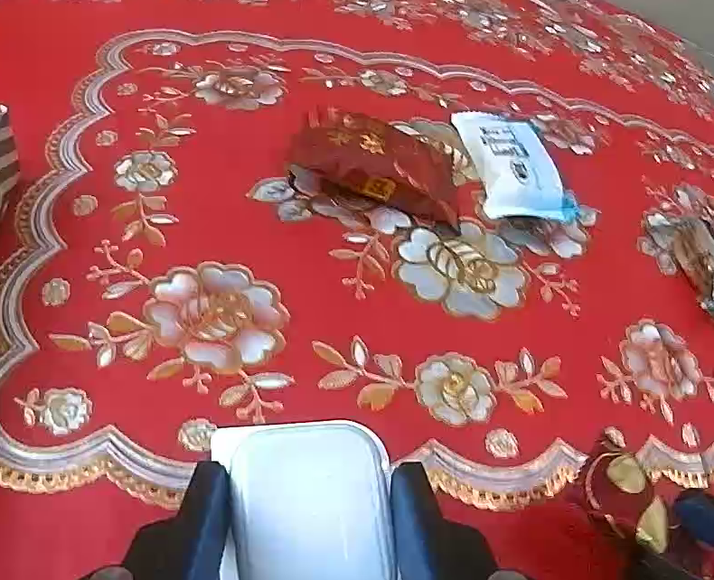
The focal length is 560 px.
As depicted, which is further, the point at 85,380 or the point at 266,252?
the point at 266,252

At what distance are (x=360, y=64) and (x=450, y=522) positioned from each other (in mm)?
286

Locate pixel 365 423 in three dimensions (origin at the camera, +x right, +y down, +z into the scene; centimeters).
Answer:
(0.3, 4.3, 17.5)

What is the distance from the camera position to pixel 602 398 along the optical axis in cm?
20.5

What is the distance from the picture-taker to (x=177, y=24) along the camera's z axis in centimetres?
31.0

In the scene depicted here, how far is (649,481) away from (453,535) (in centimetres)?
9.9

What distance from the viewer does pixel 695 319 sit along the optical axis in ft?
0.828

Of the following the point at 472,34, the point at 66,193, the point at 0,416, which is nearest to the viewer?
the point at 0,416

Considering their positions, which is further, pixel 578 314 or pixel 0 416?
pixel 578 314

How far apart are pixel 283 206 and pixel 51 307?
101 mm

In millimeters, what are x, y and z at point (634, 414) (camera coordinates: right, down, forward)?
(115, 48, 204)

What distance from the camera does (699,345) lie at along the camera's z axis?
24.2cm

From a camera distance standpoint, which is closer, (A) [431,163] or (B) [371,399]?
(B) [371,399]

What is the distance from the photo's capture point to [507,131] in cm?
27.5

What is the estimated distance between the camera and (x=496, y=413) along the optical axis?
18.9cm

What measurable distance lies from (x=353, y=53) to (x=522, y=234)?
160 mm

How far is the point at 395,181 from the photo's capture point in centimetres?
22.8

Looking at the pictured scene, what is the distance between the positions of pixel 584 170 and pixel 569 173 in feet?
0.051

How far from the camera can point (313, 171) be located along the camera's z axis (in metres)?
0.222

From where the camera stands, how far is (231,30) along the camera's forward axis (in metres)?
0.316

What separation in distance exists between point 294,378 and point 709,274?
0.221 m

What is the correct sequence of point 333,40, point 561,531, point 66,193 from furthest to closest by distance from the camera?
point 333,40, point 66,193, point 561,531

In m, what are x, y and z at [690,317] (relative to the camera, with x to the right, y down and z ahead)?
(0.174, 0.010, 0.252)
